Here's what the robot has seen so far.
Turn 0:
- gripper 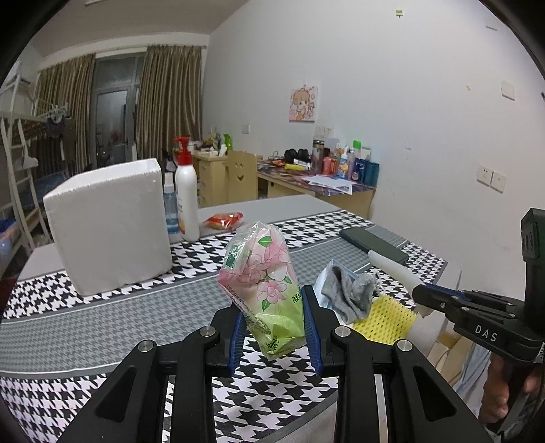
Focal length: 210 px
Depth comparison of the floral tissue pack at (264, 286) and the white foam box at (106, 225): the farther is the white foam box.
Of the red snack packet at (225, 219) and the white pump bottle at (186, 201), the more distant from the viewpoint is the red snack packet.
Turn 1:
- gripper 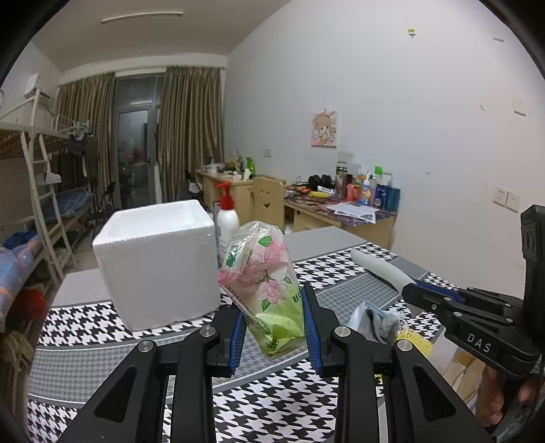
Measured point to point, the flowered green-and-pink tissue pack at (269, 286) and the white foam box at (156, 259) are 21 centimetres apart.
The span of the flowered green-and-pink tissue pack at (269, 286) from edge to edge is 3 centimetres.
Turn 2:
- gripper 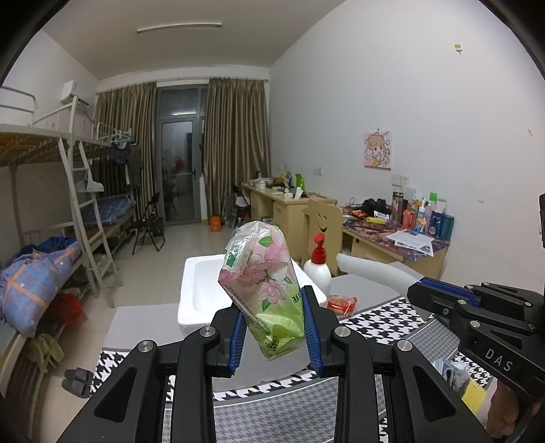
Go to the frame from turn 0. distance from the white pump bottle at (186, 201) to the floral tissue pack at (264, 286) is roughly 31 centimetres
